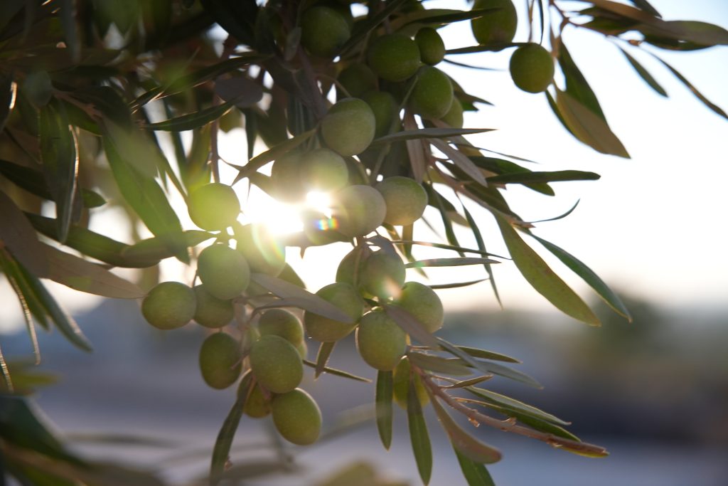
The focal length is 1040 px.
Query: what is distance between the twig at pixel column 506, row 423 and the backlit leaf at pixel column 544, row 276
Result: Measured point to point, the twig at pixel column 506, row 423 and the backlit leaf at pixel column 544, row 276 are 69 millimeters apart.
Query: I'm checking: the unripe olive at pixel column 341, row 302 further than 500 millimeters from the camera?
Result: no
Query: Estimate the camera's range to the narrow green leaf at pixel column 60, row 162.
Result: The estimated depth of the narrow green leaf at pixel column 60, row 162 from the camera is 356 millimeters.
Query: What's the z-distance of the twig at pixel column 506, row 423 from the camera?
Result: The camera sees the twig at pixel column 506, row 423 at a depth of 366 millimeters.
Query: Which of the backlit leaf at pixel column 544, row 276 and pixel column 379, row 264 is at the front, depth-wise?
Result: Depth-wise, of the backlit leaf at pixel column 544, row 276 and pixel column 379, row 264, the nearer is pixel column 379, row 264.
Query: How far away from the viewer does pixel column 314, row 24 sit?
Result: Looking through the camera, pixel column 314, row 24 is about 386 millimeters away.
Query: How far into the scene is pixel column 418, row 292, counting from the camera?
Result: The estimated depth of pixel column 418, row 292 from the camera is 354 millimeters.
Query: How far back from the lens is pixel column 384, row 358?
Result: Pixel column 384, row 358 is at a depth of 351 millimeters.
